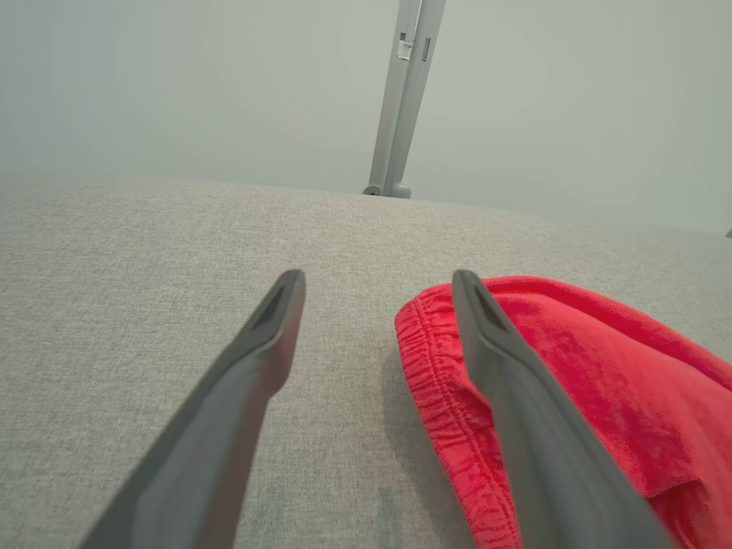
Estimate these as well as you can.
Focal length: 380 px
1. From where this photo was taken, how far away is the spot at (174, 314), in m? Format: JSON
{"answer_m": 0.217}
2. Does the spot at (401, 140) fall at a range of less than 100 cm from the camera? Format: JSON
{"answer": true}
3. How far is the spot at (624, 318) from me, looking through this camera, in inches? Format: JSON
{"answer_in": 7.3}
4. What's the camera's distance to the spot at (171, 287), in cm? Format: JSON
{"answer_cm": 23.4}
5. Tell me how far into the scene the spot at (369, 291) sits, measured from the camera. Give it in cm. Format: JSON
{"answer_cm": 26.1}
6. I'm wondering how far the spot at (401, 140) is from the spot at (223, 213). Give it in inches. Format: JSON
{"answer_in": 18.4}
